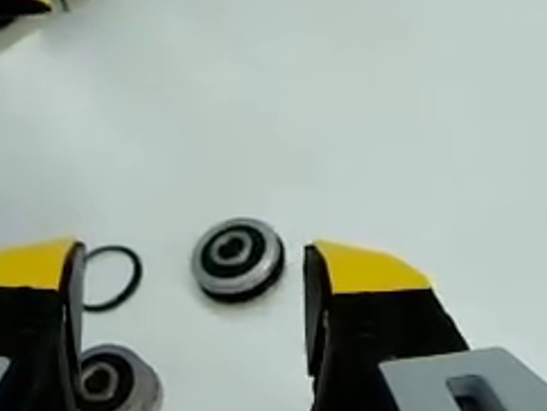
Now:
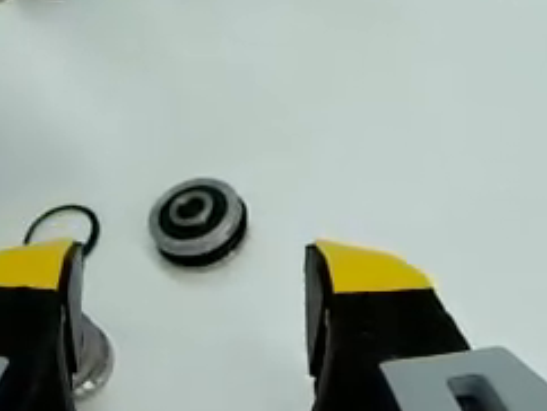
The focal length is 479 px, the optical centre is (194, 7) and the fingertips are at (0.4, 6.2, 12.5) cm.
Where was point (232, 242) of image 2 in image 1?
[271, 278]
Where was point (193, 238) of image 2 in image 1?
[234, 276]
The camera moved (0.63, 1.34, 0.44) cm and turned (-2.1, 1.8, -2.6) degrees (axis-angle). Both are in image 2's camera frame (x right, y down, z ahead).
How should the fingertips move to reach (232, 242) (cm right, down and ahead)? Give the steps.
Match in image 1: (271, 278)
Lens distortion: too large to triangulate
Depth ≈ 18.0 cm
Right of the camera ≈ 1.5 cm
Down from the camera ≈ 9.7 cm
Offset = (right, down, depth) - fingertips = (1.5, 9.7, 18.0) - (0.4, 6.2, 12.5) = (1.1, 3.5, 5.5) cm
Is that point where the fingertips would close? no
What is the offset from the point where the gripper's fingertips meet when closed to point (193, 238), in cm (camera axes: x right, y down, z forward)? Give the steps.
Match in image 1: (234, 276)
Lens distortion: too large to triangulate
Depth ≈ 18.0 cm
Right of the camera ≈ -0.1 cm
Down from the camera ≈ 9.5 cm
Offset = (right, down, depth) - fingertips = (-0.1, 9.5, 18.0) - (0.4, 6.2, 12.5) = (-0.5, 3.3, 5.5) cm
Is that point where the fingertips would close? no
